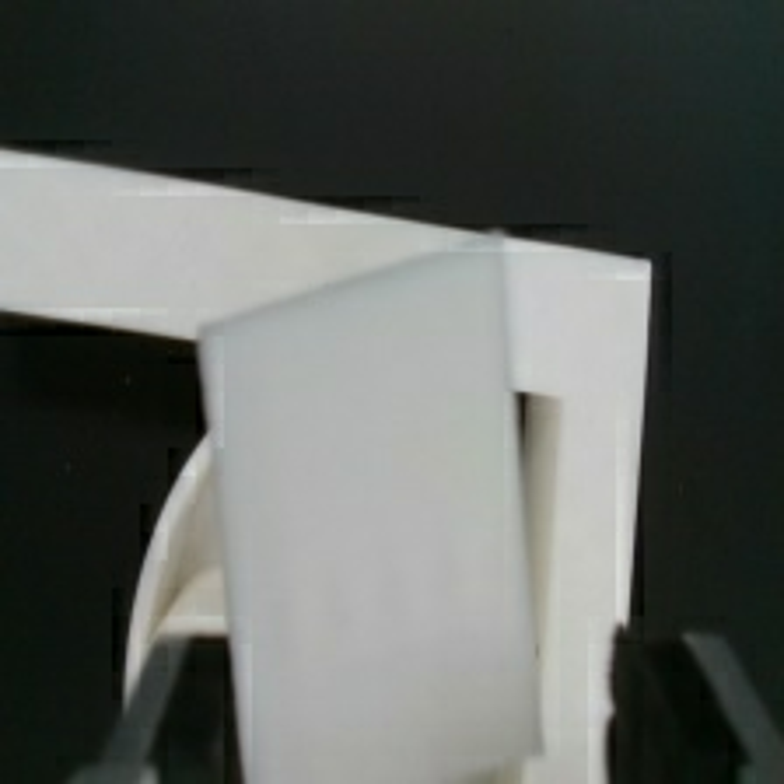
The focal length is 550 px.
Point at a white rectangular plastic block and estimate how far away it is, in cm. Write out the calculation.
Pixel: (365, 428)
Edge pixels: (224, 536), (520, 509)
Span in the image = sqrt((520 - 224)^2 + (536 - 509)^2) = 297 px
True span ≈ 3.4 cm
Distance from the camera = focal length * true span / span in the image = 550 * 3.4 / 297 = 6.3 cm
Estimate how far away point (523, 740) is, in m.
0.07
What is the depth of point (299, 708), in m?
0.07
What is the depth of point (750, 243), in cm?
16.6
